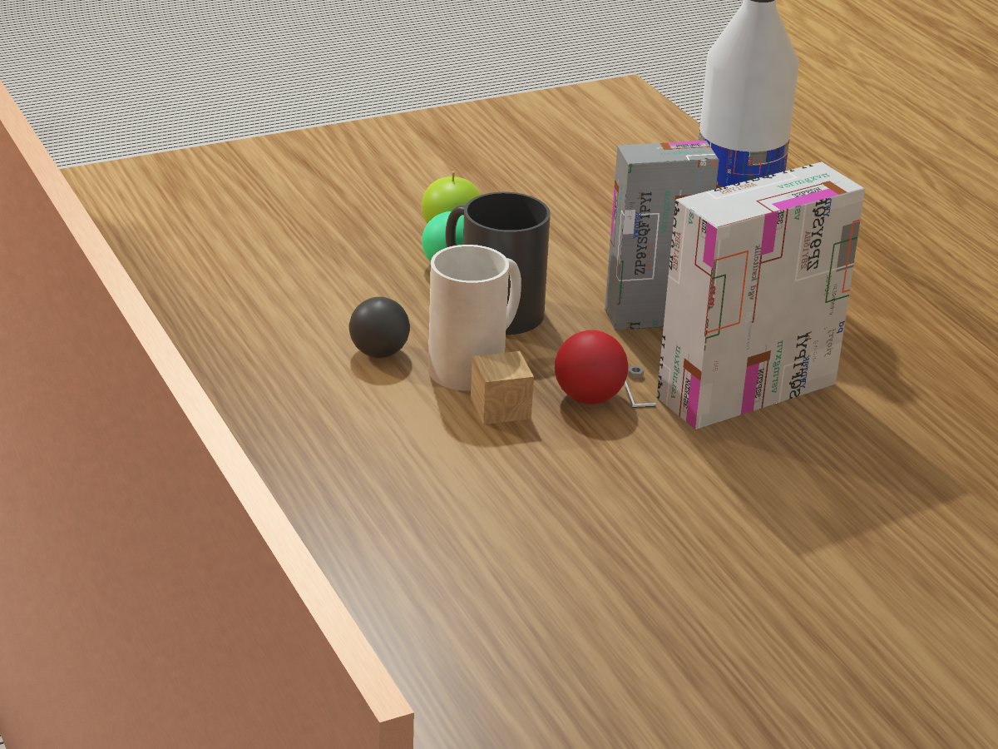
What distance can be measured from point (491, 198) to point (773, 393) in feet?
1.09

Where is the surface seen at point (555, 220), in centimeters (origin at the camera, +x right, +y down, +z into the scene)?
(5.9, -16.2, 214.2)

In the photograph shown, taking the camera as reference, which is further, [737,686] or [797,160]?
[797,160]

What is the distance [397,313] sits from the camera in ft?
6.13

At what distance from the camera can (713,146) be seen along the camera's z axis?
1960 mm

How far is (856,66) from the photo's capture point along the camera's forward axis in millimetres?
2360

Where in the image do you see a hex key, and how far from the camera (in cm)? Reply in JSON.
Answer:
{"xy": [632, 400], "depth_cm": 184.4}

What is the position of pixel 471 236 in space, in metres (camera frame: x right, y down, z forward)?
(-0.025, -0.129, 1.901)

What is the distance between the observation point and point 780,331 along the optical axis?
5.936ft

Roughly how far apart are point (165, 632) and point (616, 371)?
504 millimetres

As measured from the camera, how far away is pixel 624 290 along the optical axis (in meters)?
1.93

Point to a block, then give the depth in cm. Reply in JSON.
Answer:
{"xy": [501, 387], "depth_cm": 179.0}

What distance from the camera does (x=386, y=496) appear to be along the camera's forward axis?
1.71 m

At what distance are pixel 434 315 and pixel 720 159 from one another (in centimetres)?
33.9

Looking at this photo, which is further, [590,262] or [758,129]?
[590,262]

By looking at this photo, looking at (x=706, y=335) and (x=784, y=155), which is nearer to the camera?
(x=706, y=335)

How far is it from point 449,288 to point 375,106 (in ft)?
7.54

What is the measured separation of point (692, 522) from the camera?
1.69 metres

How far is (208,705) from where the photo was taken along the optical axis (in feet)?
4.68
